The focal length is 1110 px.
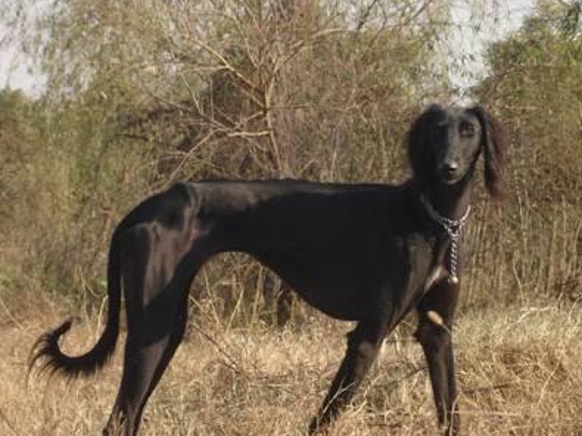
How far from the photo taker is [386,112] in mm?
9210

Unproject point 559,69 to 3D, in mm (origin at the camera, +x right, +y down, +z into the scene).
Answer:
(2091, -1155, 8616)

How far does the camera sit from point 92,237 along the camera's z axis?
10.8m

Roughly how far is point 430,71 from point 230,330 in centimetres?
323

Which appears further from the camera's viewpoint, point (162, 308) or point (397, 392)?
point (397, 392)

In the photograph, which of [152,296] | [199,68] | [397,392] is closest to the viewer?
[152,296]

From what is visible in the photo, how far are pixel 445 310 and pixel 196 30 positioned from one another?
5048 millimetres

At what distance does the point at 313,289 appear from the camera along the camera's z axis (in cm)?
493

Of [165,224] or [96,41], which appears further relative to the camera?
[96,41]

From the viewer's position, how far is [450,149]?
4.55 m

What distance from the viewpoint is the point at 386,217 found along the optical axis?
4751 millimetres

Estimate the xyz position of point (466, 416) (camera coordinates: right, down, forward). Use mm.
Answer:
(840, 950, 5296)

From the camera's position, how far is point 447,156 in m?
4.52

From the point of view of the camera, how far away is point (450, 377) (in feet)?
16.0

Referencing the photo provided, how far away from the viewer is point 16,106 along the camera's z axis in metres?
19.4

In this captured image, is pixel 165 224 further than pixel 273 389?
No

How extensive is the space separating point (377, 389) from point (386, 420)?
48 cm

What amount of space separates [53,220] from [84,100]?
2449 millimetres

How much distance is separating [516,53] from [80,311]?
4.55 m

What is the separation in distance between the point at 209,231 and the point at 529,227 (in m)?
4.26

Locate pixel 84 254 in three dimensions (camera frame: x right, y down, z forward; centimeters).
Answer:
(-201, 35, 1085)

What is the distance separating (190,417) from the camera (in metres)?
5.48

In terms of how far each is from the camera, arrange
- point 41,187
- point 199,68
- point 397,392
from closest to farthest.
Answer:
point 397,392 < point 199,68 < point 41,187
